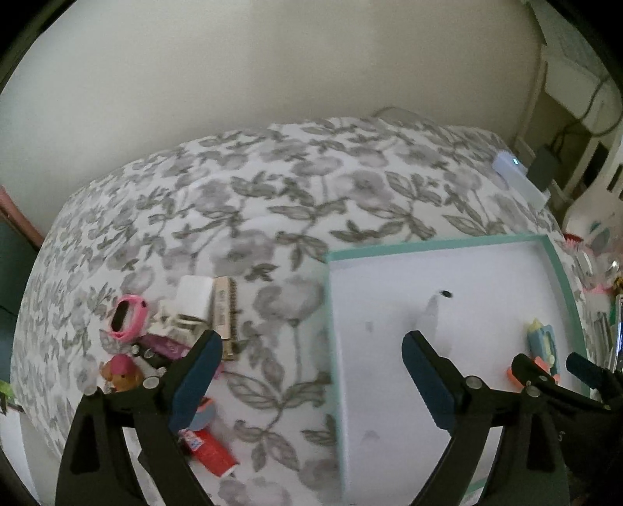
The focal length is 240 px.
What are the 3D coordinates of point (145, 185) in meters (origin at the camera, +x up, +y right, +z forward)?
(0.158, -0.318, 0.363)

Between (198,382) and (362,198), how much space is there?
9.97 inches

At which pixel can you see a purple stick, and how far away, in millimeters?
(166, 346), 177 millimeters

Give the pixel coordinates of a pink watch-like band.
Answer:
(127, 317)

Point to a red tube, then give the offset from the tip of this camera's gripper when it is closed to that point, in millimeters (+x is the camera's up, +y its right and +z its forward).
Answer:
(214,453), offset (-118, -79, 10)

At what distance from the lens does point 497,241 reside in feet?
0.66

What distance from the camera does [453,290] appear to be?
201 millimetres

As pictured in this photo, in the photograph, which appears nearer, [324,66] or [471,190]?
[471,190]

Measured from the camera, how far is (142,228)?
0.30 meters

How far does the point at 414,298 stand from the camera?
20.4 cm

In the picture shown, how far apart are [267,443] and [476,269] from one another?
26.0cm

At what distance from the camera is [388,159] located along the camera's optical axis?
30.5 cm

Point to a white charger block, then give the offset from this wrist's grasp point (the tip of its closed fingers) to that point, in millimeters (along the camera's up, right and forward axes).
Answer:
(193, 297), offset (6, -110, 74)

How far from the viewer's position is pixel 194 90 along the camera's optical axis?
13.38 inches

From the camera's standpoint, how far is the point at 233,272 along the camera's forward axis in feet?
0.79

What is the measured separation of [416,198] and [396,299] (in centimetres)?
13.9

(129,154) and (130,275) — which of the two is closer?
(130,275)

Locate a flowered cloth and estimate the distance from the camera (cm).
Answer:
(272, 187), 29.7 cm

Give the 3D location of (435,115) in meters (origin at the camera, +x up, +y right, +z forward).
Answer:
(0.312, 0.256, 0.370)

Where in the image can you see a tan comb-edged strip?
[226, 311]

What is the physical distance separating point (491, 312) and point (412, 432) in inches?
5.36

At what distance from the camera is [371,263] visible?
21.8 cm

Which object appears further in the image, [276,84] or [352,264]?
[276,84]
